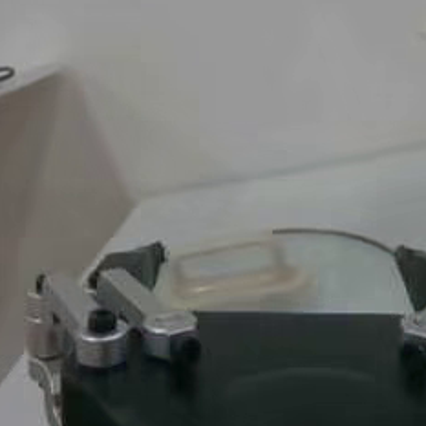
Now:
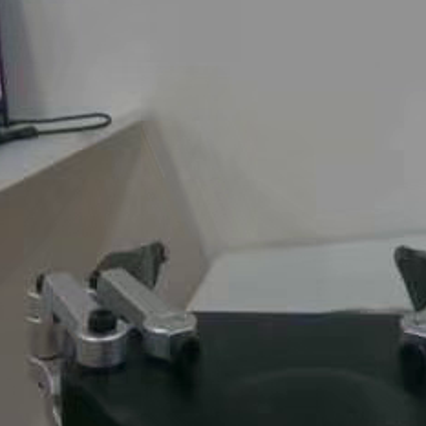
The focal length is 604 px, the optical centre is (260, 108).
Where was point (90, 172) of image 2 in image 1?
[10, 130]
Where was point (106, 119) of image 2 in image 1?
[9, 72]
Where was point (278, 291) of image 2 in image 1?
[190, 225]
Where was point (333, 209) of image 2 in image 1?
[245, 147]
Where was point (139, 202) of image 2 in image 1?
[60, 155]
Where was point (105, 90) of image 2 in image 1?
[16, 48]
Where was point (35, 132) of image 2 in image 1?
out of view
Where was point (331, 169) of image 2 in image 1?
[240, 109]
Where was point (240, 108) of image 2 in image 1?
[149, 57]
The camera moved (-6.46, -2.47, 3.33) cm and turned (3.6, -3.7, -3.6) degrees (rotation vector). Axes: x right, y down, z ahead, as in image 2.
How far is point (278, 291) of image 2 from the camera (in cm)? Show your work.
Match in image 1: (190, 225)
Lens distortion: small
Without the rotation = (190, 225) rotated by (-3.6, 3.7, 3.6) degrees = (220, 261)
Shift in x = 220 − 278 = -58 px
Pixels from centre = 220 − 260 = -40 px
Depth = (focal length × move right − pixels from centre × move ahead) ÷ shift = (604 × (-6.46) − (-40) × 3.33) ÷ (-58) = (-3901.84 − (-133.2)) ÷ (-58) = -3768.64 ÷ (-58) = 65.0 cm
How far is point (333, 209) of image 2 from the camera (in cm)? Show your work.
Match in image 1: (245, 147)
Lens distortion: small
Without the rotation = (245, 147) rotated by (-3.6, 3.7, 3.6) degrees = (280, 186)
Shift in x = 280 − 333 = -53 px
Pixels from centre = 280 − 260 = 20 px
Depth = (focal length × move right − pixels from centre × move ahead) ÷ shift = (604 × (-6.46) − 20 × 3.33) ÷ (-53) = (-3901.84 − 66.6) ÷ (-53) = -3968.44 ÷ (-53) = 74.9 cm
